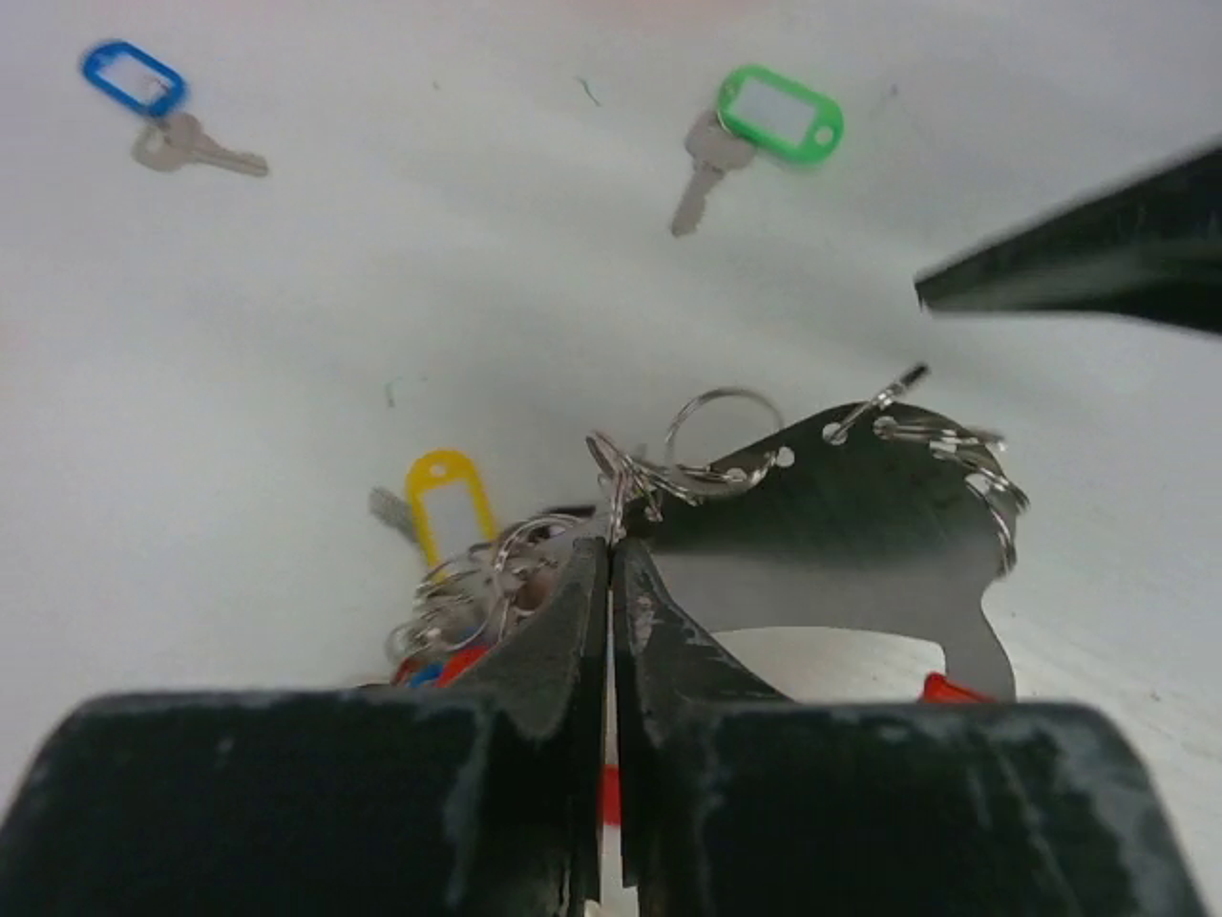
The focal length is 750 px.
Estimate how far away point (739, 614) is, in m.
0.153
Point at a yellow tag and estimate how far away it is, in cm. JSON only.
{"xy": [451, 514], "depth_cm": 22.6}
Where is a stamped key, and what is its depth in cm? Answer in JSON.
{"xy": [715, 148], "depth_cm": 26.4}
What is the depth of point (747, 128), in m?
0.260
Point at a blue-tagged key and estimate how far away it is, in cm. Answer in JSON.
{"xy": [128, 75], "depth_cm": 28.2}
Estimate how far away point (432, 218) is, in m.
0.260
